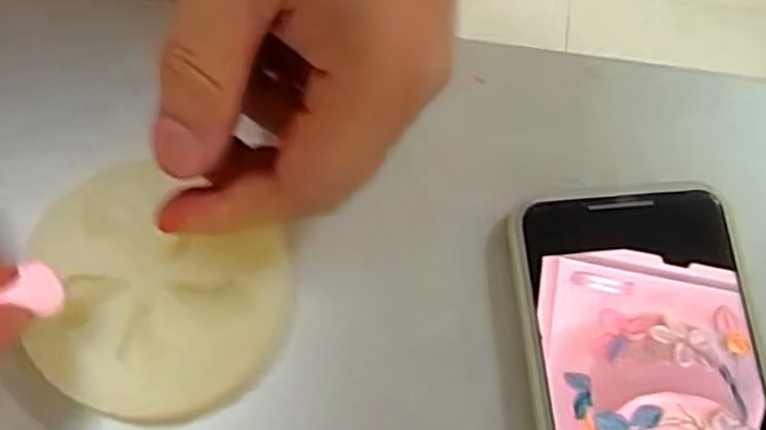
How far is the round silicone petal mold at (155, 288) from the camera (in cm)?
25.2
